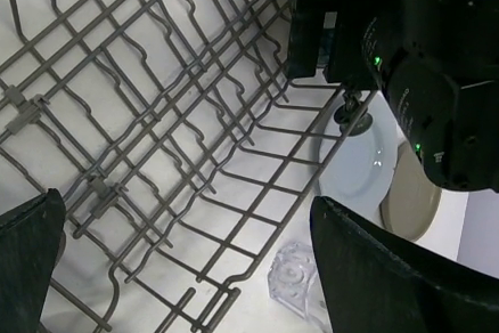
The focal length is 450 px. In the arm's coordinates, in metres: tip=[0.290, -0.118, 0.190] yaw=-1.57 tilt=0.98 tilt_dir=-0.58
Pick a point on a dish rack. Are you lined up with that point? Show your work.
Dish rack: at (92, 21)
Spot straight below the gripper: (19, 152)
Error right in the picture ≈ 0.049 m
Error up in the picture ≈ 0.088 m
Picture right, in the arm's axes = (cos(yaw), sin(yaw)) = (cos(-1.57), sin(-1.57)) = (0.001, -1.000)
Picture up, in the arm's axes = (-sin(yaw), cos(yaw)) = (1.000, 0.001)
Move = error right × picture right + error up × picture up = 0.049 × (0.001, -1.000) + 0.088 × (1.000, 0.001) = (0.088, -0.049) m
New position = tip + move = (0.290, -0.118) + (0.088, -0.049) = (0.378, -0.167) m
Length of the move = √(0.088² + (-0.049)²) = 0.101 m
Lined up (within 0.02 m)? 0.101 ≥ 0.02, so no
